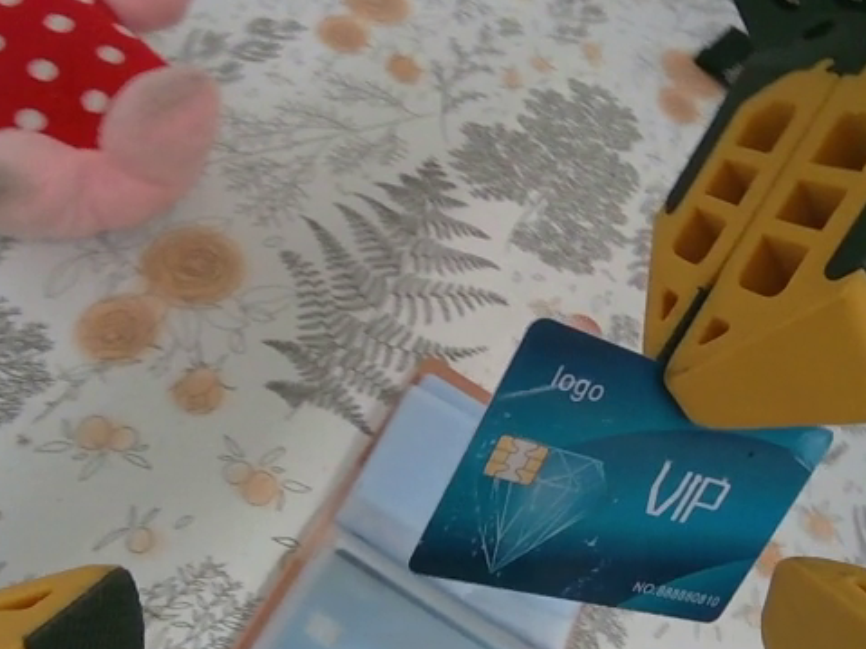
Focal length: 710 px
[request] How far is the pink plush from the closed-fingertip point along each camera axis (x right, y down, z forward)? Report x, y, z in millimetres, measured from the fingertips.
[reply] (-151, -150, 154)
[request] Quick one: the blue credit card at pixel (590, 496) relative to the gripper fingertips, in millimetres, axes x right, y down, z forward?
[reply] (28, -3, 45)
